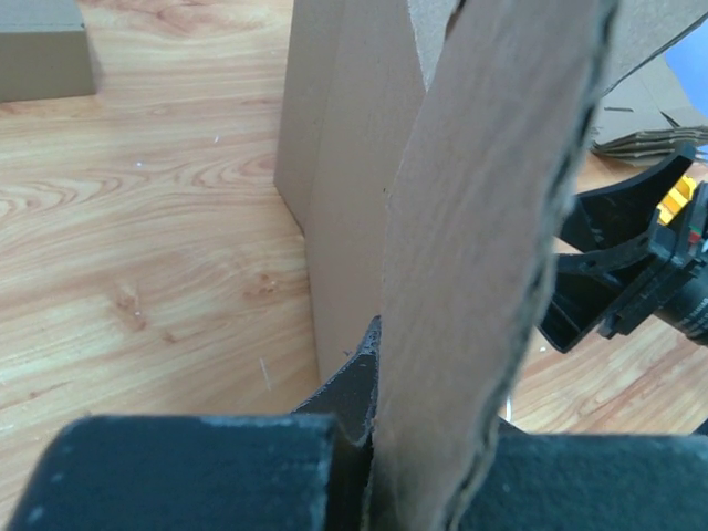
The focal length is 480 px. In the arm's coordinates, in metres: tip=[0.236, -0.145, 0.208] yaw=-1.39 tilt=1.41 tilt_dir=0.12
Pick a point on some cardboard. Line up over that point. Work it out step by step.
Cardboard: pixel (6, 47)
Going straight down, the gripper lands at: (282, 434)
Error right in the picture ≈ -0.213 m
Error up in the picture ≈ 0.214 m
Picture right, in the arm's axes = (cos(yaw), sin(yaw)) = (cos(-1.39), sin(-1.39)) = (0.180, -0.984)
Picture up, in the arm's axes = (-sin(yaw), cos(yaw)) = (0.984, 0.180)
Move = error right * picture right + error up * picture up = -0.213 * (0.180, -0.984) + 0.214 * (0.984, 0.180) = (0.172, 0.248) m
New position = tip + move = (0.236, -0.145) + (0.172, 0.248) = (0.408, 0.103) m
Distance to move = sqrt(0.172^2 + 0.248^2) = 0.302 m
Lined up before moving (within 0.02 m)? 0.302 >= 0.02, so no
